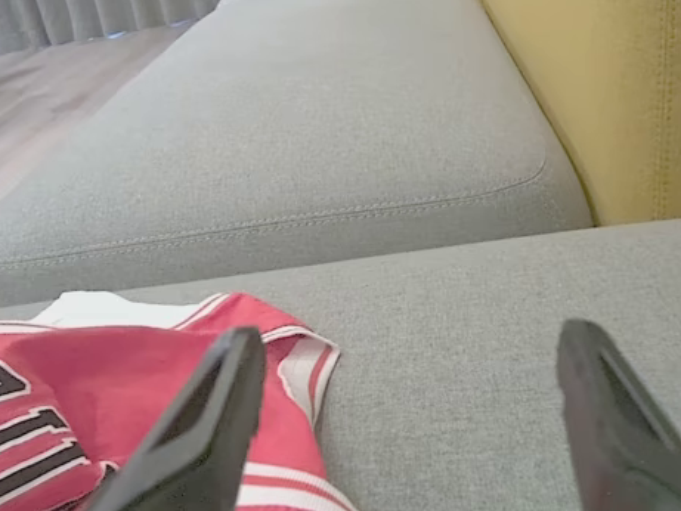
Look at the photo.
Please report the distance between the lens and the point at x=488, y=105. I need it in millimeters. 696
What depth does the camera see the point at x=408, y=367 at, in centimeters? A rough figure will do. 31
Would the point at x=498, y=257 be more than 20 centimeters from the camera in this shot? Yes.
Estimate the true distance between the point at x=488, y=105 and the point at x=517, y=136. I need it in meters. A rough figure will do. 0.07
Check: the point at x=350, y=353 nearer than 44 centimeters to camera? Yes.
